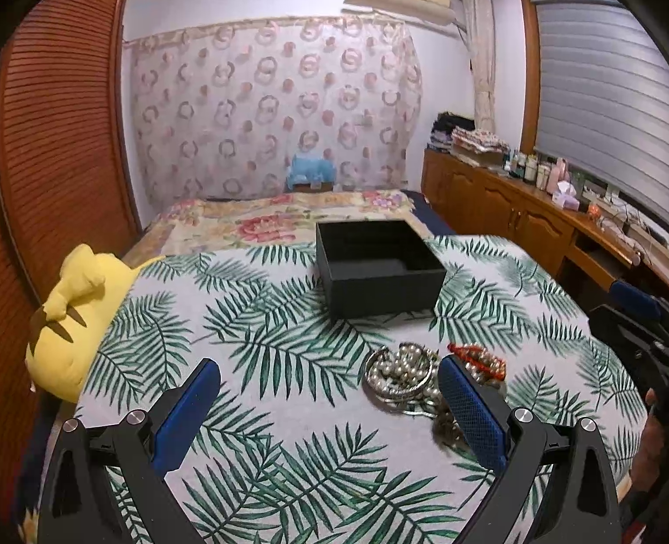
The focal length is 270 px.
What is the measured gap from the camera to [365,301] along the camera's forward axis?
27.8 centimetres

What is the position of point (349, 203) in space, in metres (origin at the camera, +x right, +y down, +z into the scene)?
(0.078, -0.362, 1.395)

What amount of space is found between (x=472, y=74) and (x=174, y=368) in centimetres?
258.6

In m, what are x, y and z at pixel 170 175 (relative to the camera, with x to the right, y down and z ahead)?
(-1.312, -0.787, 1.786)

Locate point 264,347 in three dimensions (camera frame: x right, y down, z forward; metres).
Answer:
(-0.070, 0.075, 0.256)

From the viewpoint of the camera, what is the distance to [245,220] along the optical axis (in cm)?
122.1

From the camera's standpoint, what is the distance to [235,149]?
1.822 metres

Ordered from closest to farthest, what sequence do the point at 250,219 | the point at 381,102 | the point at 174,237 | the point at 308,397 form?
the point at 308,397
the point at 174,237
the point at 250,219
the point at 381,102

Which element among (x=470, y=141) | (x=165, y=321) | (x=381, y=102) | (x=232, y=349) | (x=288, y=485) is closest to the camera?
(x=288, y=485)

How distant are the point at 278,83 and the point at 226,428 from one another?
2.130 meters

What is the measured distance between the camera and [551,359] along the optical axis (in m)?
0.233

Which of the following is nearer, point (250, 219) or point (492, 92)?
point (250, 219)

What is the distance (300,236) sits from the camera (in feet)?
3.564

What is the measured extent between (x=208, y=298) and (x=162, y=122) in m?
2.070

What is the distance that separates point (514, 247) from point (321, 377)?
0.450 metres

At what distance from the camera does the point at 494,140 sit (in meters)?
1.464

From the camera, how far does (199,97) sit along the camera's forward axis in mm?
1526

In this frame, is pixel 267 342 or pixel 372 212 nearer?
pixel 267 342

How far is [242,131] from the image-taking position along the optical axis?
1761mm

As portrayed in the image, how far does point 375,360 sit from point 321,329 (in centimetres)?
6.8

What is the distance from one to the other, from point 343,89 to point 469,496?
224.3 cm

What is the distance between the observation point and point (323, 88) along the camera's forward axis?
171.2 cm

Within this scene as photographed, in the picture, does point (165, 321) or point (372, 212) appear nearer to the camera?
point (165, 321)
